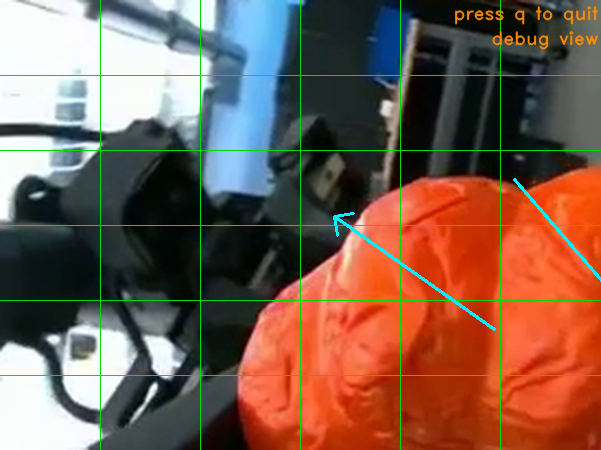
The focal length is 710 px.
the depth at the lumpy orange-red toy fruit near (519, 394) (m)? I'd say 0.07 m.
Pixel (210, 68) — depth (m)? I'd say 4.76 m.
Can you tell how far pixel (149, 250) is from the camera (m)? The camera is 0.32 m from pixel (149, 250).
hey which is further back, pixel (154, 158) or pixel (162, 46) Probably pixel (162, 46).
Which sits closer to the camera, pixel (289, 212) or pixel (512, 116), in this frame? Pixel (289, 212), it seems.
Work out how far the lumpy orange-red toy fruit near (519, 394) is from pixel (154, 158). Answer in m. It's about 0.26 m.
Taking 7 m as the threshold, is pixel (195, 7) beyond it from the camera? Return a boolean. false
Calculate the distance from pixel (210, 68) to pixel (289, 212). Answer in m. Around 4.57 m.
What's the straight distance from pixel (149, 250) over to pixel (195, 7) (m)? approx 4.59 m
